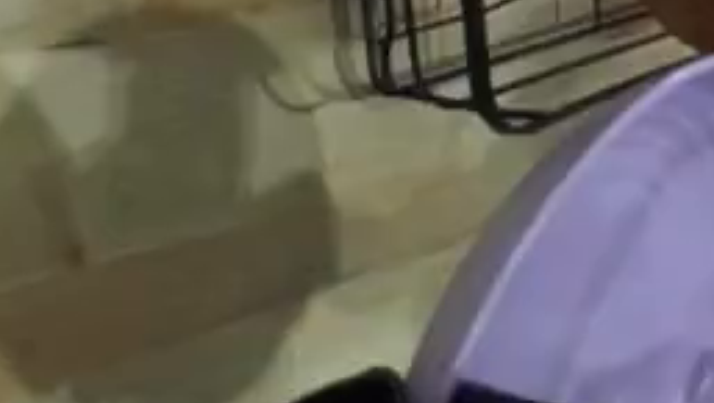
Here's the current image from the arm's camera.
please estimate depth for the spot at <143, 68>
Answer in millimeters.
429 mm.
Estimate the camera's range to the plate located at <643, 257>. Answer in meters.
0.236 m.
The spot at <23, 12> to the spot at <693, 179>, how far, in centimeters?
26.1 cm.
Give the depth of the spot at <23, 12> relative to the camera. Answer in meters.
0.388 m.
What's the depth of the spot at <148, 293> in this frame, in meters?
0.441 m.
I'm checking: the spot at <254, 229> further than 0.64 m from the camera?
No.
